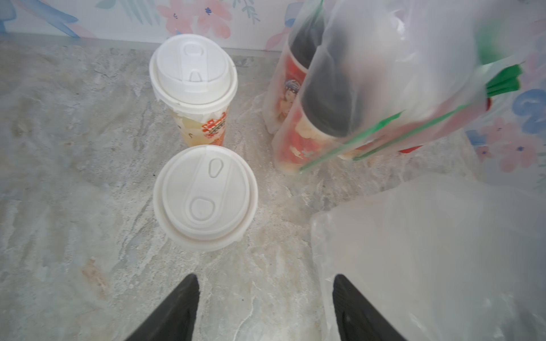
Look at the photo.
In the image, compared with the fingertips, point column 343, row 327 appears lower.
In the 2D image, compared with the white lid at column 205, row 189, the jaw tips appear lower.
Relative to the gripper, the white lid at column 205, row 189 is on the left.
